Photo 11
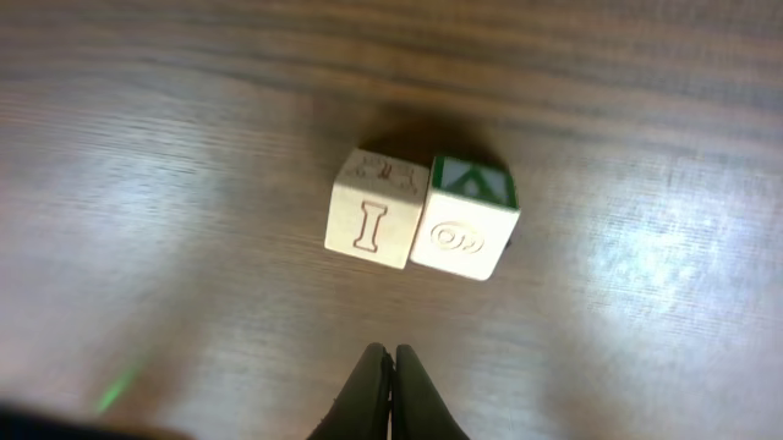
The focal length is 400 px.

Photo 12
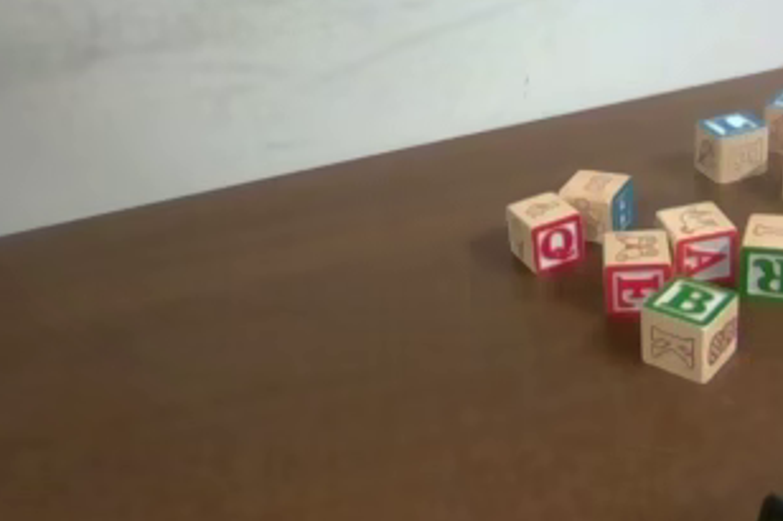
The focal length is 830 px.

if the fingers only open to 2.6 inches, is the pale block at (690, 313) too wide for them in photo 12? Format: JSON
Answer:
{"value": false}
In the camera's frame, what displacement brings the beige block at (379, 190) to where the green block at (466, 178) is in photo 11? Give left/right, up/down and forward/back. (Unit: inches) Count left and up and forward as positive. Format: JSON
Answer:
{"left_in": -1.2, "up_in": 0.2, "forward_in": 0.2}
